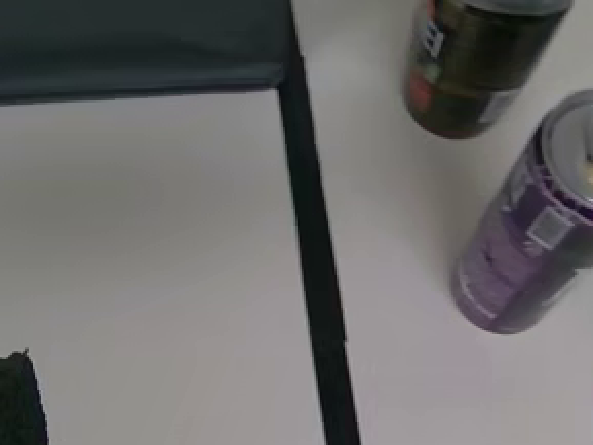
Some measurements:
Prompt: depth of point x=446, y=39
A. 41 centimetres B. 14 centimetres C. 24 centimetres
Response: A.

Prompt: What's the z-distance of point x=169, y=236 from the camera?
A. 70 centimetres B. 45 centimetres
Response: B.

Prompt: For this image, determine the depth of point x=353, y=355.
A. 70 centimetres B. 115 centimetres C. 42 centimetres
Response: C.

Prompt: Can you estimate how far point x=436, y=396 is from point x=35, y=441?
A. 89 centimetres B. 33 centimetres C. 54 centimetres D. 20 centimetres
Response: B.

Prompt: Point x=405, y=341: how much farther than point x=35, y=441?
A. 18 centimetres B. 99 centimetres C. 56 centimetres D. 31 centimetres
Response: D.

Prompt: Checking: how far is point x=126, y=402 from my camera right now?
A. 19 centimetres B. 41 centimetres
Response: B.

